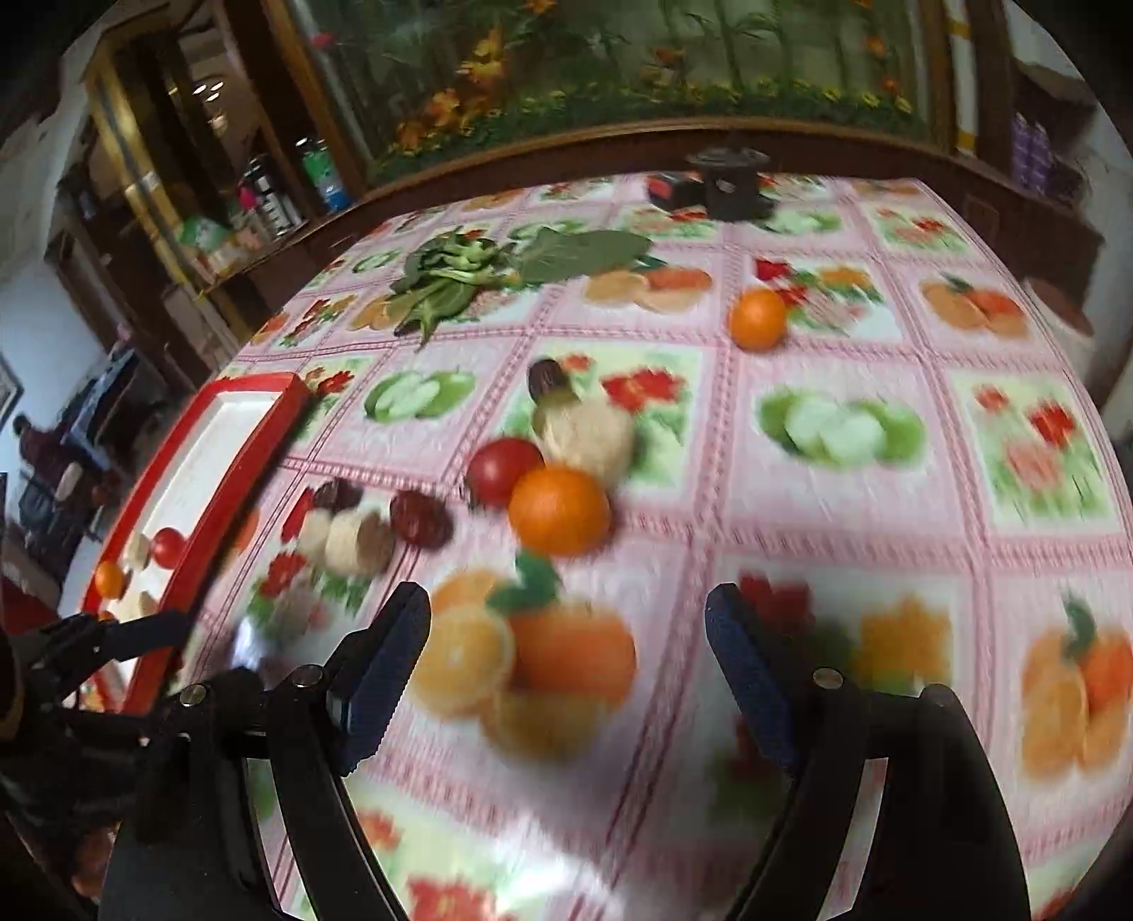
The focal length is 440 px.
(1) Width across the orange at (556, 509), please. Use centimetres.
Solution: roughly 3.6 cm
(2) What is the depth value of the red-rimmed white tray at (221, 443) in centimetres?
Solution: roughly 30.9 cm
(3) What's the camera depth reading for the orange at (556, 509) in centimetres?
Solution: roughly 14.5 cm
(4) Distance between the orange at (556, 509) and the tomato at (501, 462) please
Use centimetres.
Solution: roughly 3.8 cm
(5) Estimate the distance from the camera to the tomato at (501, 462). Use centimetres.
Solution: roughly 17.1 cm
